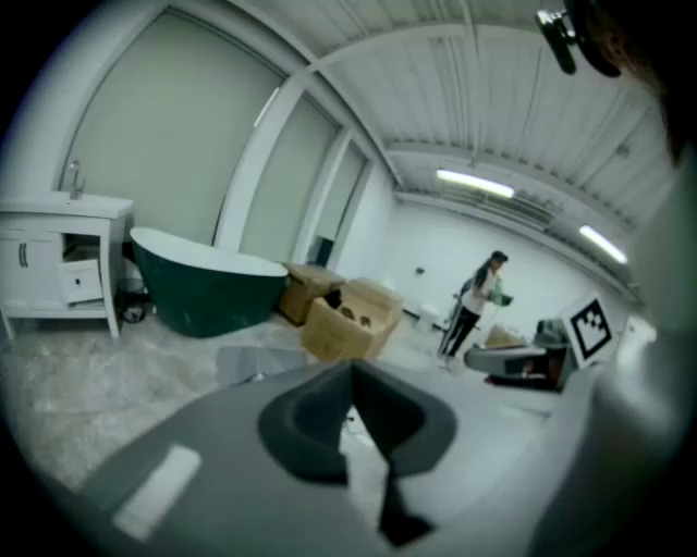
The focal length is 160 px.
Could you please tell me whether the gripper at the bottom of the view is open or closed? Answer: It looks open.
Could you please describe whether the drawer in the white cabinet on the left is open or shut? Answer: The drawer is pulled open.
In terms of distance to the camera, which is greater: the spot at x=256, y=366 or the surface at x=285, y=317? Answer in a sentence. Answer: Of the spot at x=256, y=366 and the surface at x=285, y=317, the camera is farther from the surface at x=285, y=317.
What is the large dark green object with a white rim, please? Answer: A bathtub.
